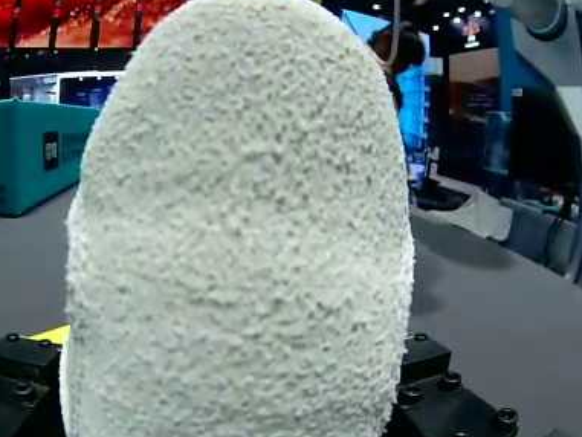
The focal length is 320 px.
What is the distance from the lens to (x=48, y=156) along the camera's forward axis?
0.347 meters

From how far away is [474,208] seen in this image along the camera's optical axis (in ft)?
6.292

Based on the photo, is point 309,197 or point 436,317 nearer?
point 309,197

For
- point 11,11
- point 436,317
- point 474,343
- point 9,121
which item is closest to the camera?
point 474,343

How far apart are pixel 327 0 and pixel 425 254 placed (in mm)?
265

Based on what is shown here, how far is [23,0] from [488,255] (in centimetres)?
659.2

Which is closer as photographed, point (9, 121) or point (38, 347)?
point (38, 347)

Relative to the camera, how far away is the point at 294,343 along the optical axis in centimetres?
4.5

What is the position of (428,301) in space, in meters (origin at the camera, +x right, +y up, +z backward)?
(0.107, -0.063, -0.226)

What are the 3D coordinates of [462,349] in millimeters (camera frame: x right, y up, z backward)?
(108, -78, -167)

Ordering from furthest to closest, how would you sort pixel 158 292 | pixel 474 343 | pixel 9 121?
pixel 9 121 → pixel 474 343 → pixel 158 292

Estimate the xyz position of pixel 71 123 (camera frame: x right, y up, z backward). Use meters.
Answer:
(-0.350, 0.156, -0.419)

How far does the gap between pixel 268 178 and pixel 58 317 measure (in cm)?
17.4

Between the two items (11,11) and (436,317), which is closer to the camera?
(436,317)

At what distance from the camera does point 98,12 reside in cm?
399.6

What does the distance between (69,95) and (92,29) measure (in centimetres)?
124.6

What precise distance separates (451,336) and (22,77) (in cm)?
608.0

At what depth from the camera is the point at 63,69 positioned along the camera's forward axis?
3.970 meters

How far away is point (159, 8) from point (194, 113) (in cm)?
621.8

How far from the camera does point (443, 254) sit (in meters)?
0.332

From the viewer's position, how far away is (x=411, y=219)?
0.472 metres

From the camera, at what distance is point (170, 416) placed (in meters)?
0.040

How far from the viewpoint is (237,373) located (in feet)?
0.138
